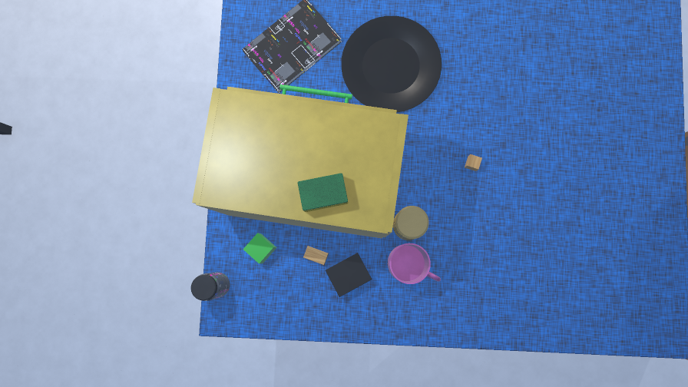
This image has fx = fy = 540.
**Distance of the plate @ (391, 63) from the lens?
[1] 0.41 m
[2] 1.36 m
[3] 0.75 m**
[2]

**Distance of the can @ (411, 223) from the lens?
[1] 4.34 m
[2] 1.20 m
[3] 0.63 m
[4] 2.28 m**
[2]

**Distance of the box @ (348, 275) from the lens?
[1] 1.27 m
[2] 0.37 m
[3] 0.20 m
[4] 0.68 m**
[1]

